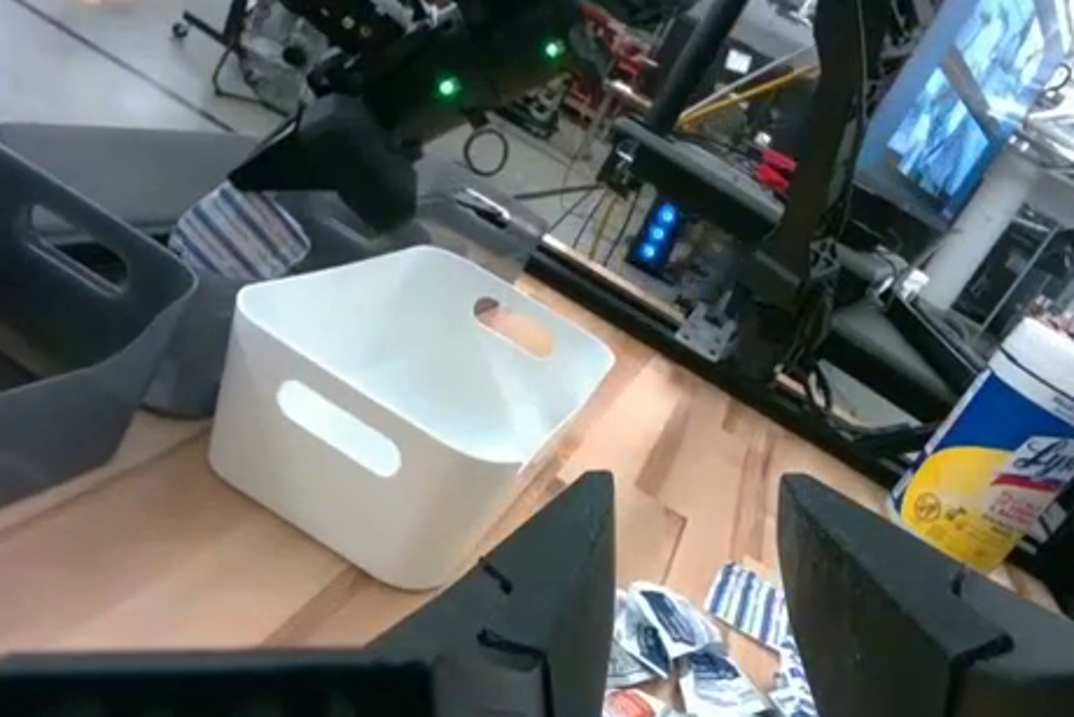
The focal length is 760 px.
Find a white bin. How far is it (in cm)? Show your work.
Pixel: (388, 414)
Edge pixels: (239, 298), (514, 476)
Size in the image = sqrt((514 - 239)**2 + (476 - 298)**2) = 328 px
Actual size ~ 13.3 cm
Depth = focal length * actual size / size in the image = 760 * 13.3 / 328 = 30.8 cm
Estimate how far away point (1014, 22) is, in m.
1.109
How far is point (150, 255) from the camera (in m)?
0.298
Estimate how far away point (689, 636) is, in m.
0.387
